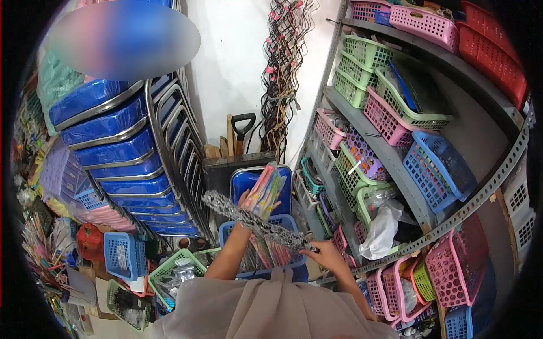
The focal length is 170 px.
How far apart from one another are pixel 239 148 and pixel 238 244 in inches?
26.59

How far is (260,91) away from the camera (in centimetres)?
94.8

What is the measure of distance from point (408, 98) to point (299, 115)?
2.644ft

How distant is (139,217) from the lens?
689mm

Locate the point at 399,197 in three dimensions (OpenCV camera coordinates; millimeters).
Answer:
(577, 140, 646)

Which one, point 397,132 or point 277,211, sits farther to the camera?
point 277,211

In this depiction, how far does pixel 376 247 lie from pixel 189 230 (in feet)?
3.228

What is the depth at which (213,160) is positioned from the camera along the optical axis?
3.421ft

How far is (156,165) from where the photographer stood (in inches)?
17.72

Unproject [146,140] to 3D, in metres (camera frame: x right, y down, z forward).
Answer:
(-0.342, -0.073, 0.363)

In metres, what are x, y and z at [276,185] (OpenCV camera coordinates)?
(0.002, 0.060, 0.595)

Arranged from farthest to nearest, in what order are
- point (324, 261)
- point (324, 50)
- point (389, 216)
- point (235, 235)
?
point (324, 50), point (389, 216), point (235, 235), point (324, 261)

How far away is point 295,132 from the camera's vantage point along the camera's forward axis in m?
1.279

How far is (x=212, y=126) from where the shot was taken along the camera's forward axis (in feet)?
3.611

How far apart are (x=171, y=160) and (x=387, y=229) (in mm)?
790

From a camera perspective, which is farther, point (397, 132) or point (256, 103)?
point (256, 103)

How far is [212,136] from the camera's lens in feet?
3.777

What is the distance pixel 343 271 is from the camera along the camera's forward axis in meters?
0.380

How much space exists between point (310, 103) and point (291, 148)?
405 millimetres

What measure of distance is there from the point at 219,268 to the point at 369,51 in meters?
0.968

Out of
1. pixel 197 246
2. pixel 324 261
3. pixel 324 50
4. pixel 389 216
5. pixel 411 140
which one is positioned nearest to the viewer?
pixel 324 261

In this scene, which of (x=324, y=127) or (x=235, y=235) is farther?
(x=324, y=127)

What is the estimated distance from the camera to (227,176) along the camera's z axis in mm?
1021
